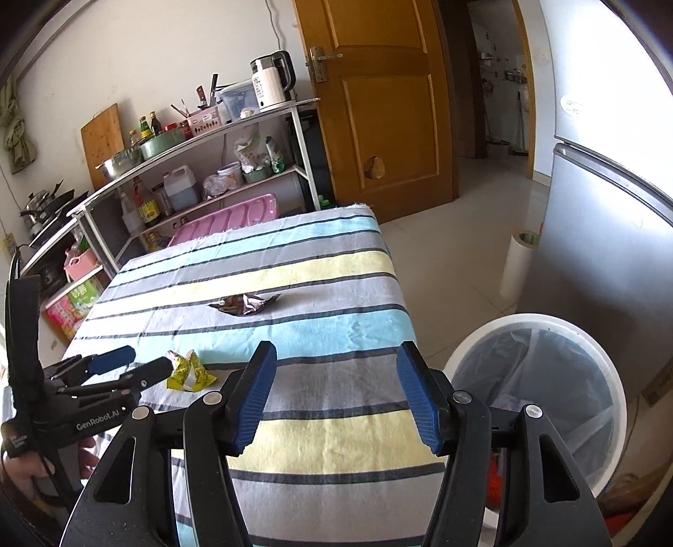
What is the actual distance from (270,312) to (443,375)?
0.700ft

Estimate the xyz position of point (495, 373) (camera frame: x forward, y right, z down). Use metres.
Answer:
(0.290, 0.220, 0.123)

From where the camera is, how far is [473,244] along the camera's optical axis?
3.647 feet

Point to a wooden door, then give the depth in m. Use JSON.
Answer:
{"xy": [379, 93], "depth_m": 0.964}

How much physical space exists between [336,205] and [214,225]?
593mm

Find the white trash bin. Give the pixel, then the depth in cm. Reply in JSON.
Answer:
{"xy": [526, 320], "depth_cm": 24.0}

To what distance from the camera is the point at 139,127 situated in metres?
0.876

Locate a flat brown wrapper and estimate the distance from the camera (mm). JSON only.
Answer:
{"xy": [246, 304], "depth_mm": 274}

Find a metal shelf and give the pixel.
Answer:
(202,139)

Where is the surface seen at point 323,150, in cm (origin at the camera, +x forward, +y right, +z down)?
(110.3, -5.4, -61.9)

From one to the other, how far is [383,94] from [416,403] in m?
1.304

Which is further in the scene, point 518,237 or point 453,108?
point 453,108

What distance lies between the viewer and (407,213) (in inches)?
55.17

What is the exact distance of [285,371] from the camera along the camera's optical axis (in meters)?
0.210

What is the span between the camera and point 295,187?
1.367 metres

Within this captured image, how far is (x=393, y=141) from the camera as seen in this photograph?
3.730 ft

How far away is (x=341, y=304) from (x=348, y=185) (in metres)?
1.069

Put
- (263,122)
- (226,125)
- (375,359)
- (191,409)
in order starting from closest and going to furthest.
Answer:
(191,409)
(375,359)
(226,125)
(263,122)

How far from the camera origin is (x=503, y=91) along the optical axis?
6.224 ft

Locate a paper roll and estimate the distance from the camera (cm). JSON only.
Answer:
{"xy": [515, 265], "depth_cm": 72.2}

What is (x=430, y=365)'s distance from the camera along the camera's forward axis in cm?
70.7

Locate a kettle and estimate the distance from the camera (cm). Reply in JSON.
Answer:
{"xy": [271, 86], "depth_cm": 73.1}

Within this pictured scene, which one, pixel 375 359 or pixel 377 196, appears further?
pixel 377 196
